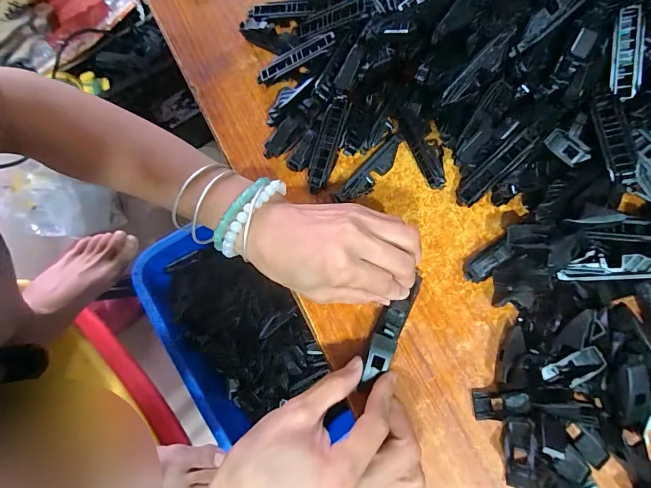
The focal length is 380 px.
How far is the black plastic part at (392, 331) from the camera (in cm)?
28.2
